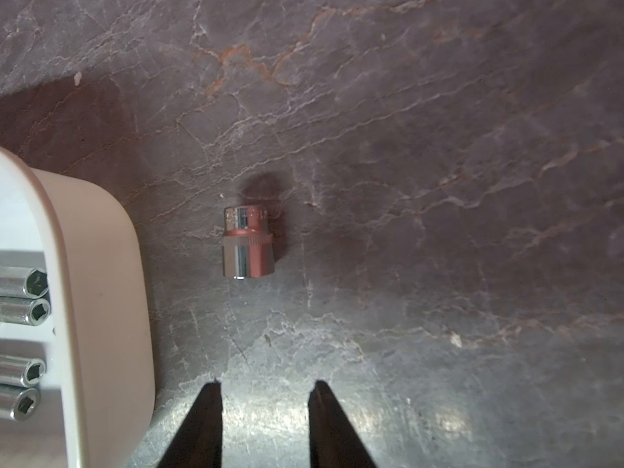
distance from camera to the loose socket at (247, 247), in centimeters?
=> 13.3
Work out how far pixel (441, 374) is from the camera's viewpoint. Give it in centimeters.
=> 14.8
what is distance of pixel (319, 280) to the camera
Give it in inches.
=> 6.0
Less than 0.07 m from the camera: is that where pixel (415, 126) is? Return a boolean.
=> False
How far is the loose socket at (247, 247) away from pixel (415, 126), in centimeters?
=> 8.8
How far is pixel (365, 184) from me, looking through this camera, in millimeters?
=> 147
